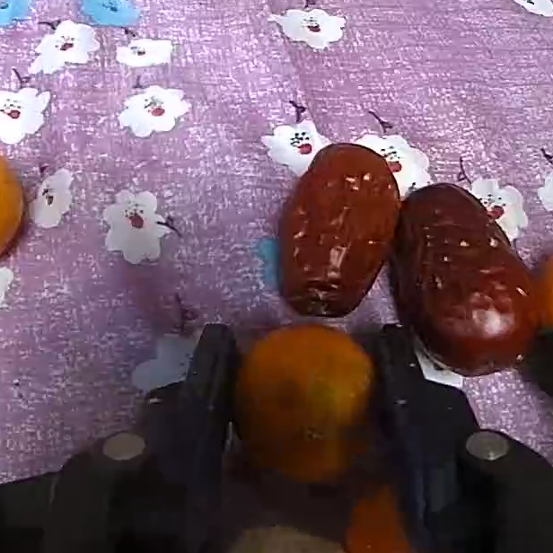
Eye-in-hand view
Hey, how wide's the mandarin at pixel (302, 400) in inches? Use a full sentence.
To grasp the mandarin at pixel (302, 400), the gripper must open about 1.0 inches.

